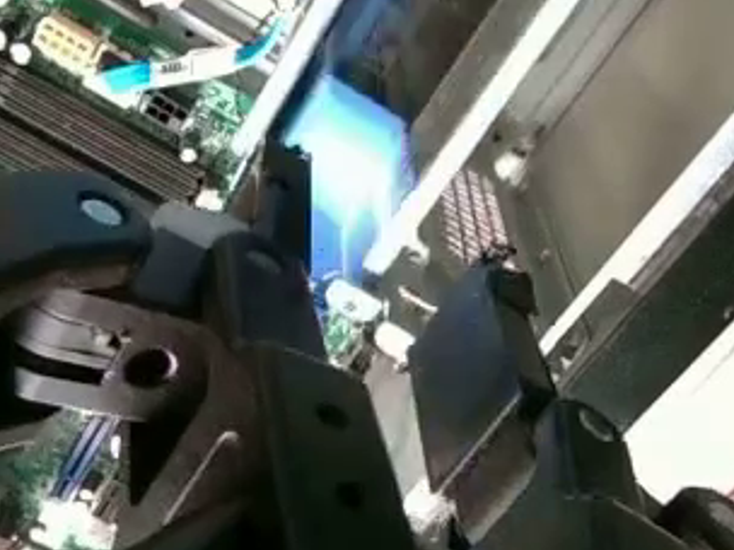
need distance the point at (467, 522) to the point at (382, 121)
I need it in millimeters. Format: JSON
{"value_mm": 97}
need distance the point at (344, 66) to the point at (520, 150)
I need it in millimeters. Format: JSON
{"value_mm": 178}
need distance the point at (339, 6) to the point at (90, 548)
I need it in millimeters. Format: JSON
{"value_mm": 332}
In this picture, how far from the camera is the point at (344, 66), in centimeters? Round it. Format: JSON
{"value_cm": 20}
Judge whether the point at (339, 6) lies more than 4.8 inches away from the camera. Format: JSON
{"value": true}
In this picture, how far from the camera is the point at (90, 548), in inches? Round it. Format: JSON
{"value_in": 17}
